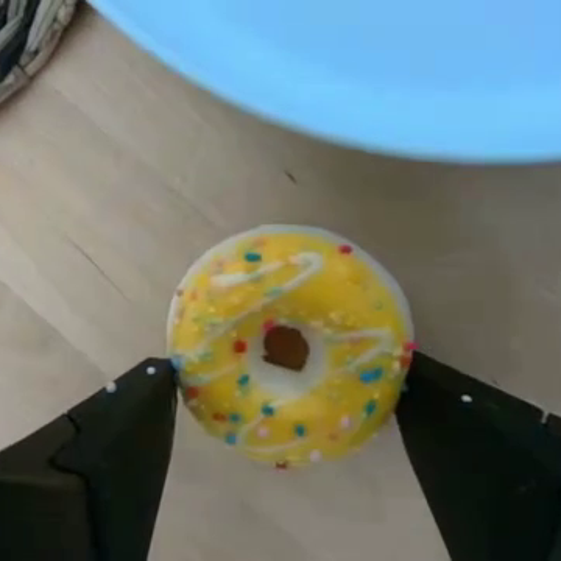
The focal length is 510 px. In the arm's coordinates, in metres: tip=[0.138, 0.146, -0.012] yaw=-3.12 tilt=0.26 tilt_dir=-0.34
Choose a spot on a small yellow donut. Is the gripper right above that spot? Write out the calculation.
Small yellow donut: at (292, 343)
Spot straight below the gripper: (290, 375)
Offset right in the picture: about 0.001 m
Offset up in the picture: about 0.011 m
Picture right, in the arm's axes = (cos(yaw), sin(yaw)) = (cos(-3.12), sin(-3.12)) = (-1.000, -0.022)
Picture up, in the arm's axes = (-sin(yaw), cos(yaw)) = (0.022, -1.000)
Move = offset right * picture right + offset up * picture up = 0.001 * (-1.000, -0.022) + 0.011 * (0.022, -1.000) = (-0.001, -0.011) m
Goal = tip + move = (0.138, 0.146) + (-0.001, -0.011) = (0.137, 0.135) m
Distance to move = sqrt((-0.001)^2 + (-0.011)^2) = 0.011 m
Lined up (within 0.02 m)? 0.011 < 0.02, so yes
